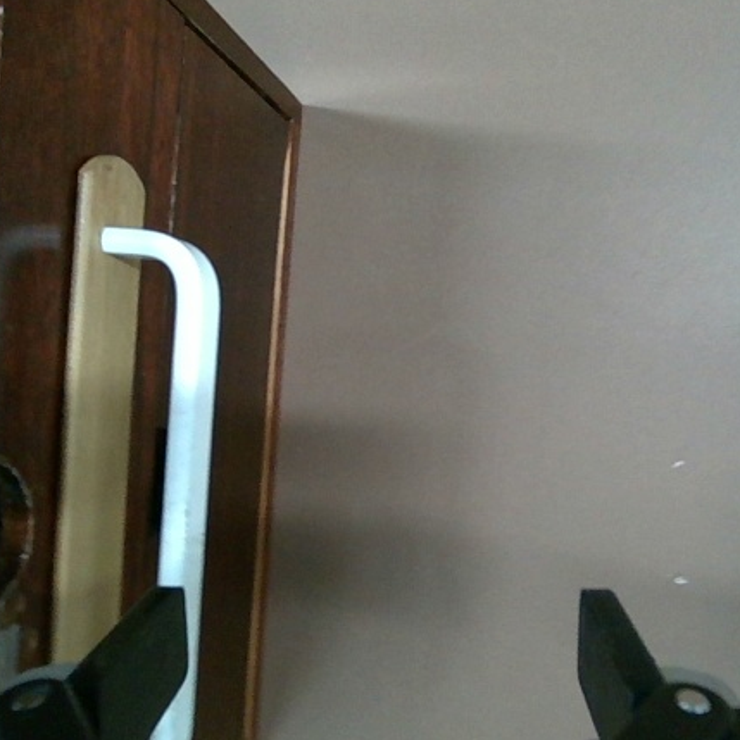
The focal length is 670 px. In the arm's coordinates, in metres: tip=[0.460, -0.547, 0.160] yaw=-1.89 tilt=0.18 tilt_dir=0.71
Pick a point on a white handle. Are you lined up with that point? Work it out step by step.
White handle: pixel (195, 276)
Going straight down, the gripper lands at: (457, 497)
Offset right in the picture ~ -0.055 m
Offset up in the picture ~ 0.089 m
Picture right, in the arm's axes = (cos(yaw), sin(yaw)) = (cos(-1.89), sin(-1.89)) = (-0.314, -0.949)
Picture up, in the arm's axes = (-sin(yaw), cos(yaw)) = (0.949, -0.314)
Move = offset right * picture right + offset up * picture up = -0.055 * (-0.314, -0.949) + 0.089 * (0.949, -0.314) = (0.102, 0.024) m
Goal = tip + move = (0.460, -0.547) + (0.102, 0.024) = (0.562, -0.523) m
Distance to move = sqrt(0.102**2 + 0.024**2) = 0.105 m
Lined up (within 0.02 m)? 0.105 >= 0.02, so no
